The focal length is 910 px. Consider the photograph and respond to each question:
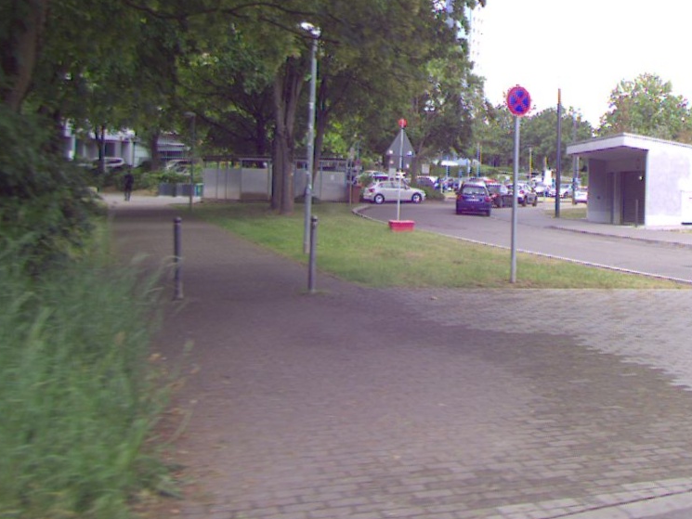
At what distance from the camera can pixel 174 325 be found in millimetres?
8978

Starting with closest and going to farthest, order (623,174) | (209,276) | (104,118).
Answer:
(104,118) → (209,276) → (623,174)

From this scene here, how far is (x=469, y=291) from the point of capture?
11.1 m

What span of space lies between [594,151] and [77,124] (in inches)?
1236

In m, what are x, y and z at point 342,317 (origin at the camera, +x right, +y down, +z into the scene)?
(-0.01, 0.55, 9.38)

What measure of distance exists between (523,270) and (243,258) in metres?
4.51

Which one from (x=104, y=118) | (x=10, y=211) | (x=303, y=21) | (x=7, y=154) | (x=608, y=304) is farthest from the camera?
(x=608, y=304)

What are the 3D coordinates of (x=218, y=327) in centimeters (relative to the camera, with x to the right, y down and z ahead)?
(-113, 58, 874)

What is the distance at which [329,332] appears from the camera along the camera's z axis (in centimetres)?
852

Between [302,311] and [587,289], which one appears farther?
[587,289]

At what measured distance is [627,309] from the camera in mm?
9995

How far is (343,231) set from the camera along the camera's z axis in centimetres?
2185

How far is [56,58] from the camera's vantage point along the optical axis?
36.8 ft

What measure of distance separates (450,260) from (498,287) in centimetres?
399

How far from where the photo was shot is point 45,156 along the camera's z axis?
29.5ft

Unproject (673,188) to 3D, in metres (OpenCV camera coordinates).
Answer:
(11.91, -2.40, 31.89)

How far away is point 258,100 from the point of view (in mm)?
51002

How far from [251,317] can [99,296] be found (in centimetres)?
385

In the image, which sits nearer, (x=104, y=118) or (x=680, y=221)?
(x=104, y=118)

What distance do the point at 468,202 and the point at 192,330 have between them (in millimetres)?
34275

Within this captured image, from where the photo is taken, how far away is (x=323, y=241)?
19.1 meters

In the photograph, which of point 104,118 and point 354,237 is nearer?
point 104,118

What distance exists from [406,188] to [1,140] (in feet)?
174
